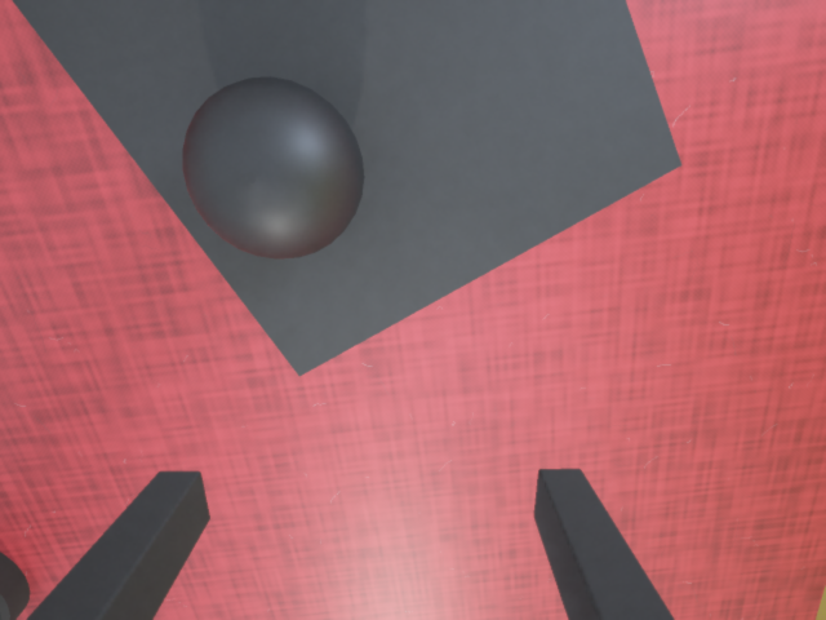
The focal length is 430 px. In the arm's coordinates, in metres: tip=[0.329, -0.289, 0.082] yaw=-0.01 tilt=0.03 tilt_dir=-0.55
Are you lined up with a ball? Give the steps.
Ball: pixel (272, 168)
Spot straight below the gripper: (390, 283)
Offset right in the image ≈ -0.038 m
Offset up in the image ≈ 0.066 m
Image right, in the arm's axes = (cos(yaw), sin(yaw)) = (cos(-0.01), sin(-0.01)) = (1.000, -0.010)
Image up, in the arm's axes = (-sin(yaw), cos(yaw)) = (0.010, 1.000)
Move = offset right * image right + offset up * image up = -0.038 * (1.000, -0.010) + 0.066 * (0.010, 1.000) = (-0.037, 0.066) m
Target = tip + move = (0.329, -0.289) + (-0.037, 0.066) = (0.292, -0.223) m
Distance to move = sqrt((-0.037)^2 + 0.066^2) = 0.076 m
Lined up (within 0.02 m)? 0.076 >= 0.02, so no
